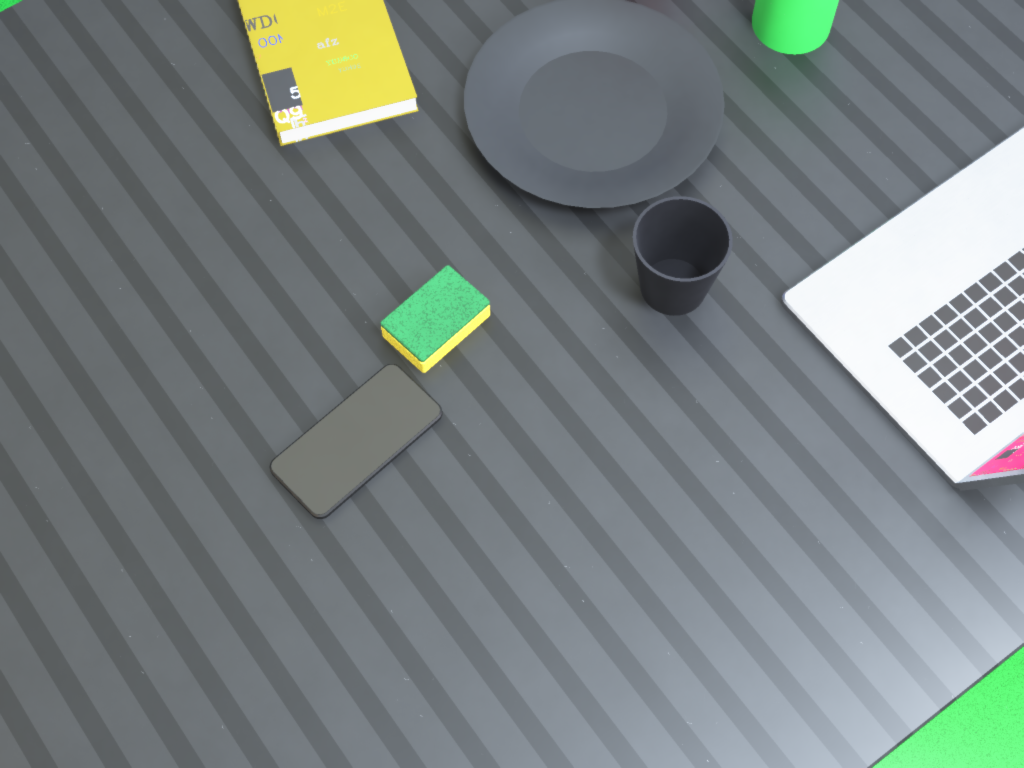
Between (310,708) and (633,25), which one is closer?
(310,708)

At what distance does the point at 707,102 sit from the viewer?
1454 mm

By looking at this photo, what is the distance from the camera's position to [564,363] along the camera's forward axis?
1.35 metres

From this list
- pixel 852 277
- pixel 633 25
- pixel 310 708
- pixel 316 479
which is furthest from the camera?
pixel 633 25

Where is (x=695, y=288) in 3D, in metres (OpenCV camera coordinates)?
(0.162, -0.084, 1.307)

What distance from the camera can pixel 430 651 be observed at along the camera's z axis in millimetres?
1228

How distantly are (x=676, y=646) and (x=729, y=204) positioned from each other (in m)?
0.44

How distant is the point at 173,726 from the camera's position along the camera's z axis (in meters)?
1.20

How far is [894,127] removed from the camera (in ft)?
4.80

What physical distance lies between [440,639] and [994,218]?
0.66 m

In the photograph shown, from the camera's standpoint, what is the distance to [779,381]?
4.392 ft

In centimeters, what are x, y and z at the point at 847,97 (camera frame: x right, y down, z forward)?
(33.6, -28.7, 147.9)

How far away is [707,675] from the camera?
121.9cm

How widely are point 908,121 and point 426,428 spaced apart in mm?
578

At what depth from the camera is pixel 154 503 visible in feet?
4.22

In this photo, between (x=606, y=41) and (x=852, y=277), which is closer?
(x=852, y=277)

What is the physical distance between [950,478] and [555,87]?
54.3cm
